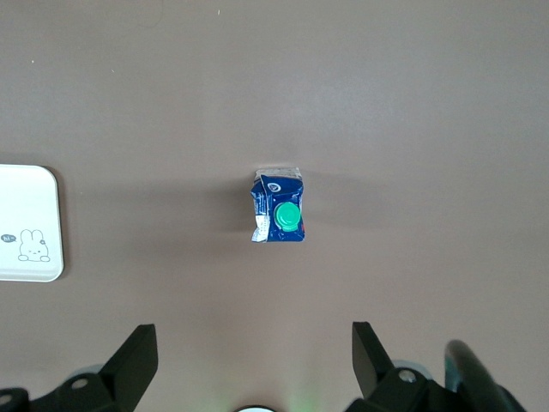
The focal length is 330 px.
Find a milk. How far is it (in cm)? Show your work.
Location: (280, 215)
Edges: (255, 205), (301, 204)
Span in pixels = √((301 - 255)² + (205 - 204)²) = 46 px
Physical span ≈ 5.6 cm
Distance = focal length · physical span / span in pixels = 330 · 5.6 / 46 = 40.2 cm
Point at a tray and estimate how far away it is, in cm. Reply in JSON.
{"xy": [26, 207], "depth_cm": 60.1}
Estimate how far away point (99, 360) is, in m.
0.672
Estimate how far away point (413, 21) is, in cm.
54.1
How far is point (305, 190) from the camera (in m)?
0.598
